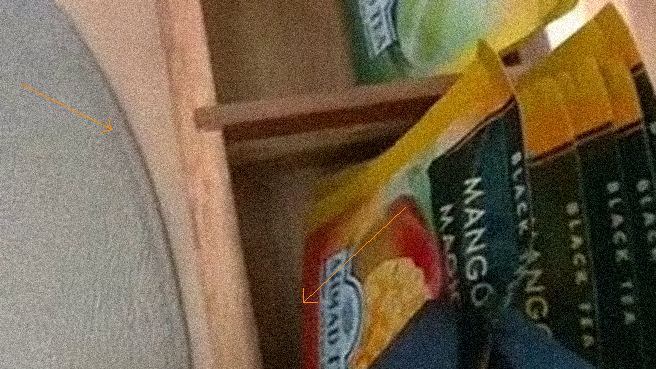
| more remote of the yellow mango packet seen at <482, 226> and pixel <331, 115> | Pixel <331, 115>. |
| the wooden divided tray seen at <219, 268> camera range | 0.125 meters. |
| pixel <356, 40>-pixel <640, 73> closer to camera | Pixel <640, 73>. |
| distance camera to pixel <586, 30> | 0.112 meters. |
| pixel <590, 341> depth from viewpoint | 0.102 meters. |
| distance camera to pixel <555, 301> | 0.106 meters. |
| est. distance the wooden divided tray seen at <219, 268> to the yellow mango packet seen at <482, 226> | 0.049 meters. |
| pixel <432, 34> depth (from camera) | 0.145 meters. |
